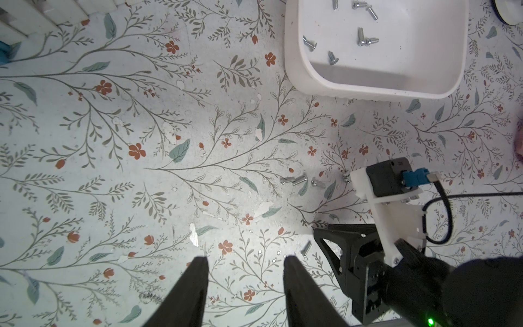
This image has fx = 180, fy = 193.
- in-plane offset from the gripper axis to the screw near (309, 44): Right 0.084m, up 0.110m
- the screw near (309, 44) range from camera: 0.253m
